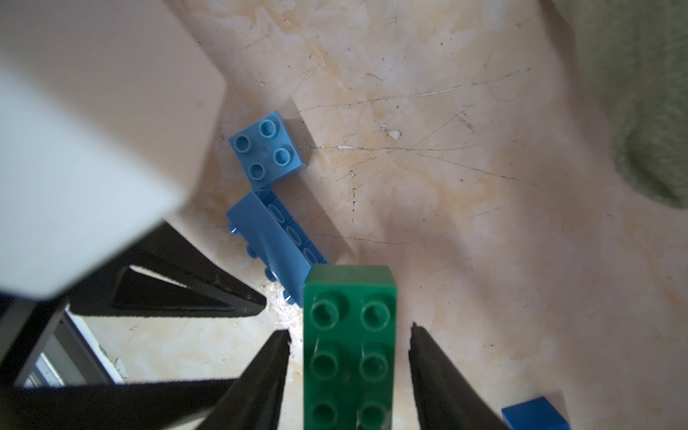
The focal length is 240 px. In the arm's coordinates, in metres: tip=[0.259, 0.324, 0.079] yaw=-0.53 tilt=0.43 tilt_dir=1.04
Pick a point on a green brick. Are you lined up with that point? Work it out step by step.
Green brick: pixel (349, 294)
Going straight down, the gripper lands at: (347, 349)
Gap right in the image ≈ 0.000 m
Gap up in the image ≈ 0.023 m
Image right, in the arm's axes = (cos(yaw), sin(yaw)) = (cos(-0.53), sin(-0.53)) = (0.863, -0.506)
Image up, in the arm's axes = (-sin(yaw), cos(yaw)) = (0.506, 0.863)
Move = gap right × image right + gap up × image up = 0.000 × (0.863, -0.506) + 0.023 × (0.506, 0.863) = (0.012, 0.020) m
Target = tip + move = (0.259, 0.324) + (0.012, 0.020) = (0.271, 0.344) m
Distance to move = √(0.012² + 0.020²) = 0.023 m
Lined up (within 0.02 m)? 0.023 ≥ 0.02, so no
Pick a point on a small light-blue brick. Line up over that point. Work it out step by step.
Small light-blue brick: pixel (263, 147)
Going straight down, the gripper lands at: (347, 349)
Gap right in the image ≈ -0.049 m
Gap up in the image ≈ 0.083 m
Image right, in the arm's axes = (cos(yaw), sin(yaw)) = (cos(-0.53), sin(-0.53)) = (0.863, -0.506)
Image up, in the arm's axes = (-sin(yaw), cos(yaw)) = (0.506, 0.863)
Move = gap right × image right + gap up × image up = -0.049 × (0.863, -0.506) + 0.083 × (0.506, 0.863) = (0.000, 0.096) m
Target = tip + move = (0.259, 0.324) + (0.000, 0.096) = (0.259, 0.420) m
Distance to move = √(0.000² + 0.096²) = 0.096 m
Already lined up (within 0.02 m)? 0.096 ≥ 0.02, so no
